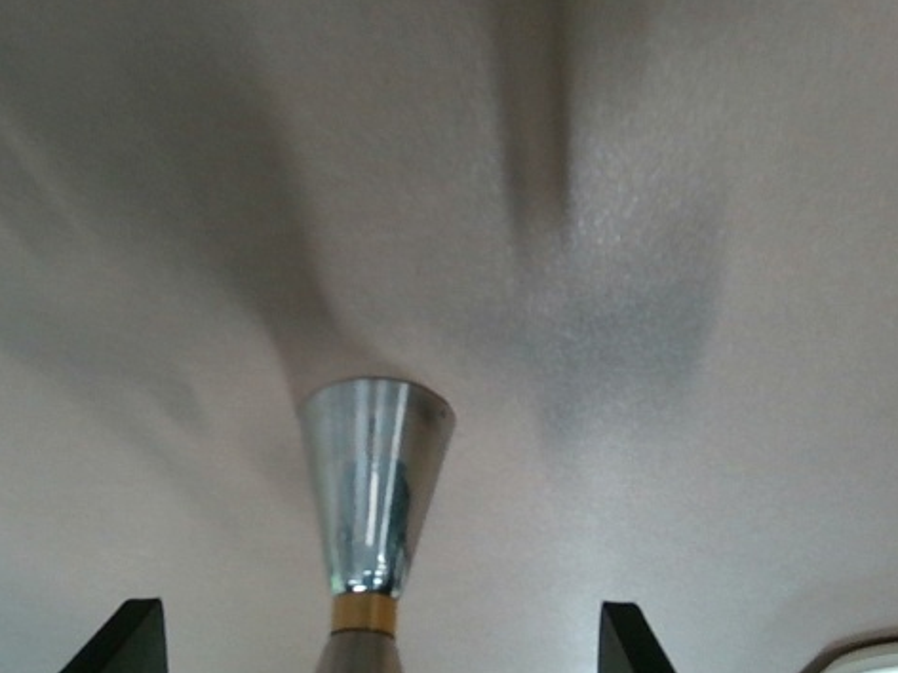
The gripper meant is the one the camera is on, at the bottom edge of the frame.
Given the gripper's current pointing direction, how far ahead of the fingertips is the steel jigger at 370,506?
Answer:
0.3in
up/down in my cam frame to face the steel jigger at 370,506
Answer:
up
